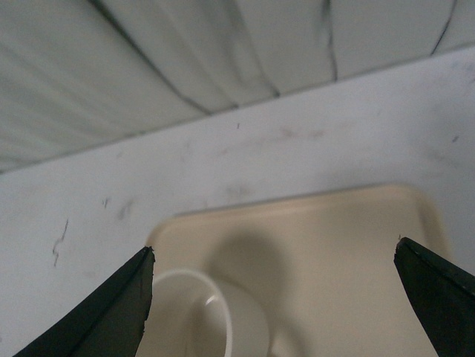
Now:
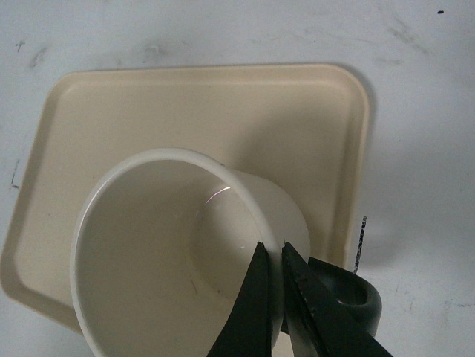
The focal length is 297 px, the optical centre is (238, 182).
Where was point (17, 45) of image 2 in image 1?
[103, 203]
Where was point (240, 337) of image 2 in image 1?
on the gripper
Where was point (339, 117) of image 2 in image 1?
[413, 220]
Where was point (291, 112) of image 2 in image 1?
[372, 222]
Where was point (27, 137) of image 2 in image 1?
hidden
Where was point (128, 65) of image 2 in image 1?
[215, 205]
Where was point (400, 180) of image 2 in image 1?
out of view
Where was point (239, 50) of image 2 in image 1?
[310, 182]
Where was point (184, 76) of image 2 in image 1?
[272, 208]
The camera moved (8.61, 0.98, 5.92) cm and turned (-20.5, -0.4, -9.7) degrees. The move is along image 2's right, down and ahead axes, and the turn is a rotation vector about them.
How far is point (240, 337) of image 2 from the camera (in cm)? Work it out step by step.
Match in image 1: it moves with the camera, so can't triangulate
Depth: about 6.2 cm
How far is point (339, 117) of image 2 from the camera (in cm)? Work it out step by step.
Match in image 1: (413, 220)
Lens distortion: small
Without the rotation = (413, 220) rotated by (20.5, 0.4, 9.7) degrees = (416, 143)
Shift in x = 416 - 339 = 77 px
Pixels from centre = 416 - 238 = 178 px
Depth = (focal length * move right - pixels from centre * move ahead) / shift = (297 * 8.61 - 178 * 5.92) / 77 = (2557.17 - 1053.76) / 77 = 1503.41 / 77 = 19.5 cm
